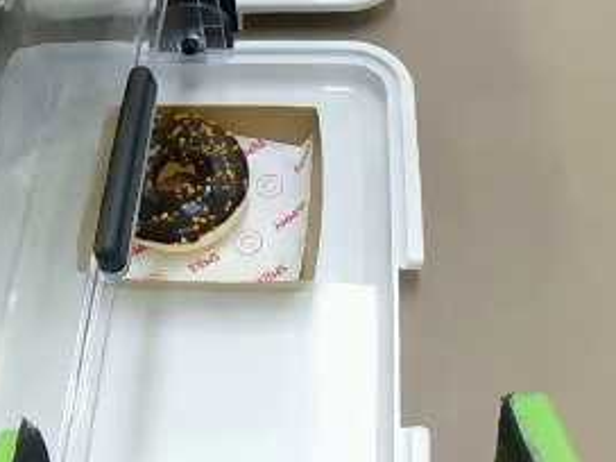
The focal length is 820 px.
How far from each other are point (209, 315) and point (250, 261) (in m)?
0.042

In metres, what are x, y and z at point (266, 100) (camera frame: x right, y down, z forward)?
(-0.028, -0.089, 0.559)

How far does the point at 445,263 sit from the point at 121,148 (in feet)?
0.855

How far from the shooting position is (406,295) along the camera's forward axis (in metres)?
0.501

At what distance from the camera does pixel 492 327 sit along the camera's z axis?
1.615 ft

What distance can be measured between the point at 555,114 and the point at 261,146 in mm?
217

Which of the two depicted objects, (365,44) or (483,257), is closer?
(483,257)

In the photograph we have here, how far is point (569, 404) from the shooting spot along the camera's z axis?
46.7 centimetres

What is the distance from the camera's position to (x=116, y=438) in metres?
0.445

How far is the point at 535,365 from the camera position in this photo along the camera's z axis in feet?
1.573

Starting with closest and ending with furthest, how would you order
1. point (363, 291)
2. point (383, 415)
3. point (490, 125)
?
point (383, 415) → point (363, 291) → point (490, 125)

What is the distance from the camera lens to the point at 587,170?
21.72 inches

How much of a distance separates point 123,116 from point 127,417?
7.90 inches

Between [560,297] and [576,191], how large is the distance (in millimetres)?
83

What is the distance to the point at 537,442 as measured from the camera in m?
0.124

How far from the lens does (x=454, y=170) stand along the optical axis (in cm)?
55.0

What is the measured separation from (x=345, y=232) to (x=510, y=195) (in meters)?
0.119

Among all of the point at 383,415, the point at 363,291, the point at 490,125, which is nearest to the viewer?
the point at 383,415

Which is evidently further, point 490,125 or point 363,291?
point 490,125

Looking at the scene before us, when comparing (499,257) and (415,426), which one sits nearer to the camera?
(415,426)

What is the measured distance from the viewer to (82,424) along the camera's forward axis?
0.446 metres

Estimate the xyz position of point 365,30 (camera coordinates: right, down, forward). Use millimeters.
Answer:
(46, -152, 615)

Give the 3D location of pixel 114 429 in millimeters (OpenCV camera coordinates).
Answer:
(-108, 114, 448)
